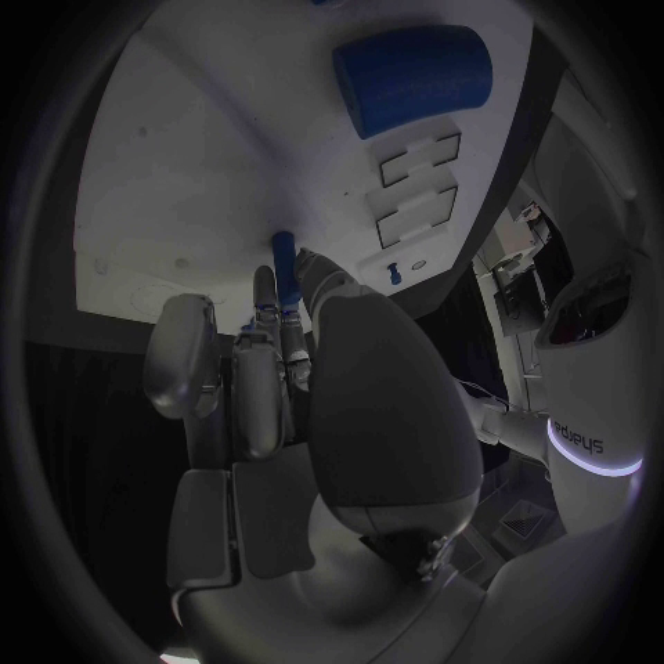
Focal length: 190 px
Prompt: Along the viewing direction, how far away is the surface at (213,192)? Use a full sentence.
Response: The distance from the camera to the surface at (213,192) is 8.4 cm.

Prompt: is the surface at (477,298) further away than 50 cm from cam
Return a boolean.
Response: true

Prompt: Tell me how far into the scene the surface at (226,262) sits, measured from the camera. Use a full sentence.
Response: In this image, the depth of the surface at (226,262) is roughly 13.8 cm.

